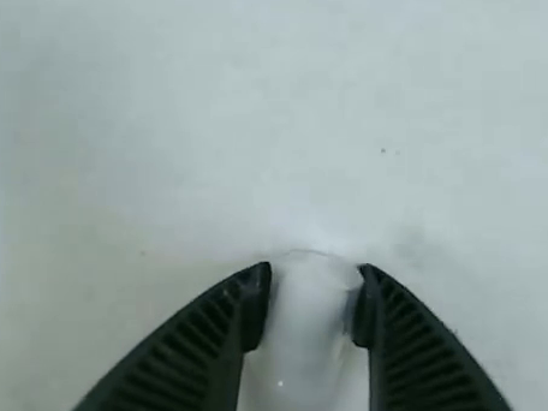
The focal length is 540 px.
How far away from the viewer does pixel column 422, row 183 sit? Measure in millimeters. 129 millimeters.
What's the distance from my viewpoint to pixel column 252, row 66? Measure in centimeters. 12.7 centimeters.
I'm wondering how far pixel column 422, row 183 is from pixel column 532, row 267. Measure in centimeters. 3.6 centimeters.
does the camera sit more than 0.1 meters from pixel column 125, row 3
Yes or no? Yes.
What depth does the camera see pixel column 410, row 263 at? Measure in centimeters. 13.5 centimeters.
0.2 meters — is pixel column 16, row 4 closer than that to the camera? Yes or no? Yes.
